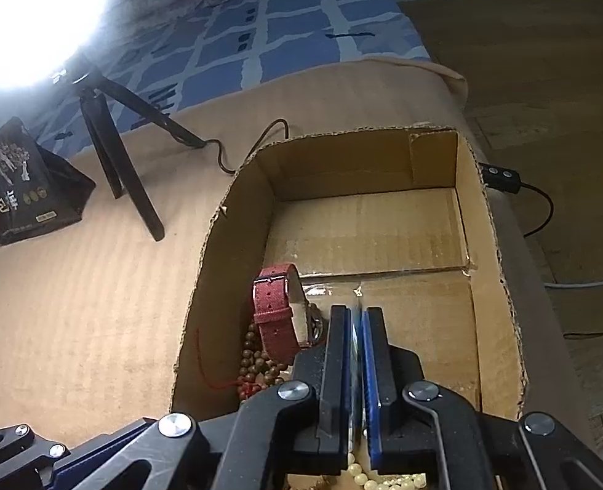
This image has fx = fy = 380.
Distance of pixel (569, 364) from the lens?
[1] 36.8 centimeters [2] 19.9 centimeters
2
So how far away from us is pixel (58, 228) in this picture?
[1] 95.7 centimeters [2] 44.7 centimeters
2
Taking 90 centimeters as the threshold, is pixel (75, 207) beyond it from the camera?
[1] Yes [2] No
2
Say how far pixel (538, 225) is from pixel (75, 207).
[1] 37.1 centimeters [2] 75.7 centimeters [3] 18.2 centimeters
2
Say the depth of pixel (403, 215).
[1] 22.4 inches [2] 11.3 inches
2
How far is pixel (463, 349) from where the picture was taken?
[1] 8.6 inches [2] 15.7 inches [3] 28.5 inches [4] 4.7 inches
1
